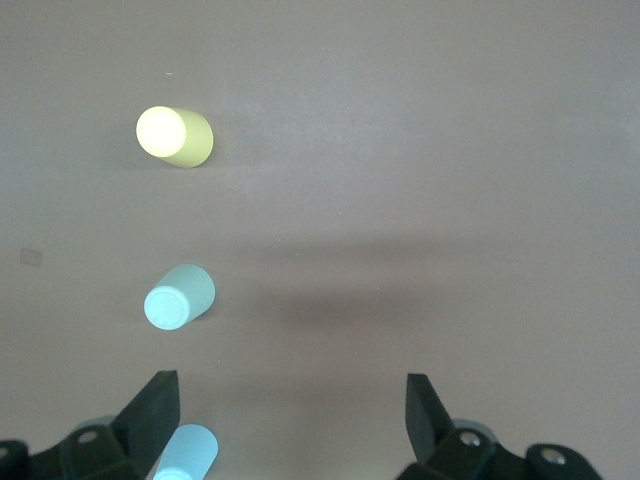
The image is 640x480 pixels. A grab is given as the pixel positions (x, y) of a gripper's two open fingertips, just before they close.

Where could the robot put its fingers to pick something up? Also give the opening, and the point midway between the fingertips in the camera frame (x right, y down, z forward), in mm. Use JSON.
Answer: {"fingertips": [[157, 274], [200, 323]], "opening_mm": 82, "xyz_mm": [-184, 74, 493]}

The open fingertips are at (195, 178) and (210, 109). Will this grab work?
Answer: No

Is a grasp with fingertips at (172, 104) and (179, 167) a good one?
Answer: Yes

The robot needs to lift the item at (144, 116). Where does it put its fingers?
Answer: [[168, 170], [183, 101]]

